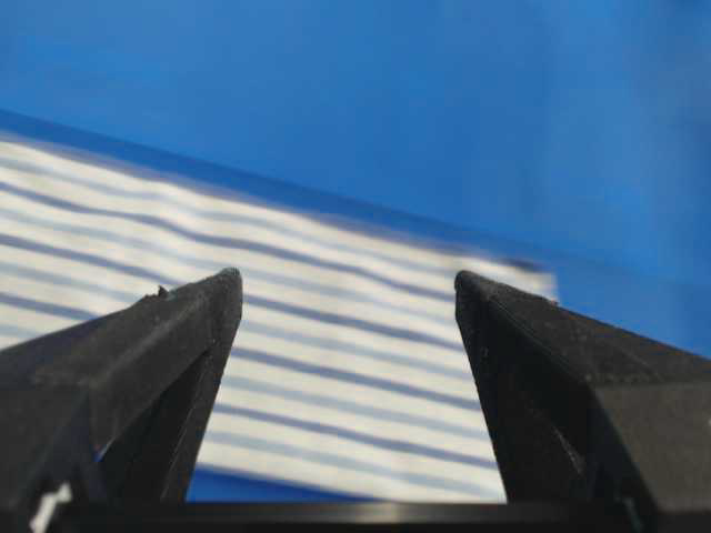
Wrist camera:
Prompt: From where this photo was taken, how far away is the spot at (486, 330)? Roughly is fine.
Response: Maybe 140 millimeters.

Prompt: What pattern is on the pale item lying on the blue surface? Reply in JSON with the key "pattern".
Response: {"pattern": "stripes"}

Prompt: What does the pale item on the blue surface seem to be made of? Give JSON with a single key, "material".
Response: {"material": "fabric"}

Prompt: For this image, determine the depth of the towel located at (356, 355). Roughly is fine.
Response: Around 328 millimeters.

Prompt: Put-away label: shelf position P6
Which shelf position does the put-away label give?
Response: The label gives shelf position P6.

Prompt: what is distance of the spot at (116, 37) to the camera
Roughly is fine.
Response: About 381 millimeters from the camera.

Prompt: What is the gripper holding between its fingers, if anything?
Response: Nothing, it's empty

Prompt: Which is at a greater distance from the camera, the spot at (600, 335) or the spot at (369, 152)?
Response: The spot at (369, 152), it's more distant.

